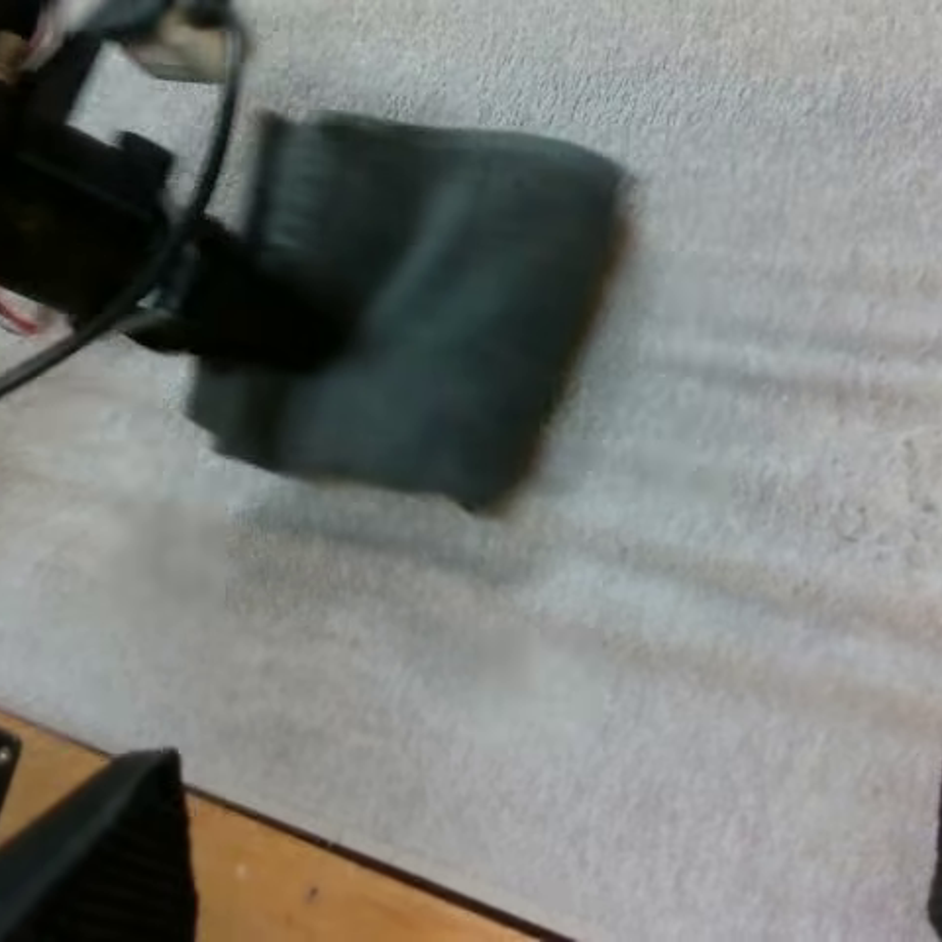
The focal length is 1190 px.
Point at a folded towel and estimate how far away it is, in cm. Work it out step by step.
Location: (440, 334)
Opposite edges: (361, 480), (456, 128)
Span in the image = sqrt((456 - 361)^2 + (480 - 128)^2) = 365 px
Real span: about 15.4 cm
Depth = focal length * real span / span in the image = 1190 * 15.4 / 365 = 50.2 cm
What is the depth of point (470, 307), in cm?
47.5
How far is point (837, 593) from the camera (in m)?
0.394
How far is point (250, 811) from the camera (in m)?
0.478
